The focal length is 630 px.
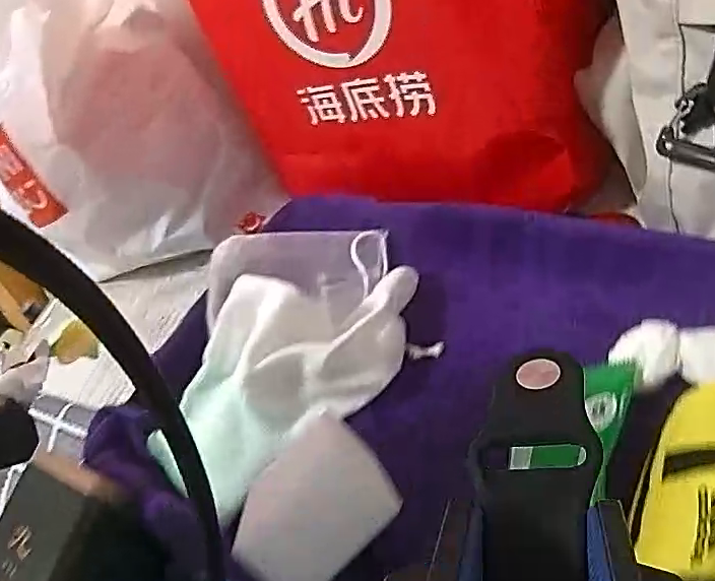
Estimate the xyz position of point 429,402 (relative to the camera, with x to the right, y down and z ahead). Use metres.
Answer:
(0.033, 0.052, 0.285)

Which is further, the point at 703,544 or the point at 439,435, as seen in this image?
the point at 439,435

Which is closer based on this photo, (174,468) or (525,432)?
(525,432)

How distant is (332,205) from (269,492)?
0.222m

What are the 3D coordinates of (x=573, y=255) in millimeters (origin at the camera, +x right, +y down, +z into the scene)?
(103, -18, 289)

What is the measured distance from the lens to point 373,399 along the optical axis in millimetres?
298

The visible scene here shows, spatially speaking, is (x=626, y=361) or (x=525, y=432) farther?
(x=626, y=361)

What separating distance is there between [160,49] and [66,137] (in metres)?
0.098

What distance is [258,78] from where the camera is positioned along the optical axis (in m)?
0.385

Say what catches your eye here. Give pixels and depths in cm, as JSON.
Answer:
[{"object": "purple towel", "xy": [574, 289], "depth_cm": 28.9}]

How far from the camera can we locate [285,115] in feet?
1.303

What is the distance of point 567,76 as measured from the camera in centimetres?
29.7

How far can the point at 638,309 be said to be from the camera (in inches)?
10.39

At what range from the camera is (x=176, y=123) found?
42.9 centimetres

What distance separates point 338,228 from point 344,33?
0.117 metres

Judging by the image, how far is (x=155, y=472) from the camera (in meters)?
0.292

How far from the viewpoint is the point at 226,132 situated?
0.452 metres

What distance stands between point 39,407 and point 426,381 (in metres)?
0.289
